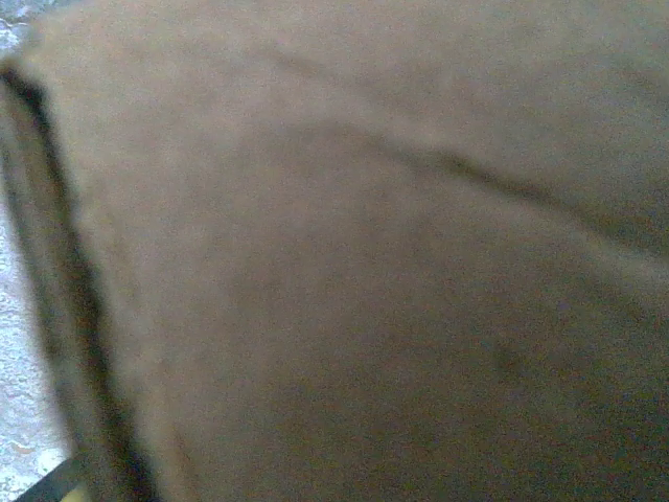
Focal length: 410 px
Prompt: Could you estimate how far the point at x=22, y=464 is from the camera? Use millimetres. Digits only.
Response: 148

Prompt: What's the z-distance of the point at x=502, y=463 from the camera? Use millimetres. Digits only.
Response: 59

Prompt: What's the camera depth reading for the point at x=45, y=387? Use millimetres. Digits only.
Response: 156

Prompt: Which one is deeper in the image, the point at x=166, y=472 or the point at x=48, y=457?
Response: point at x=48, y=457

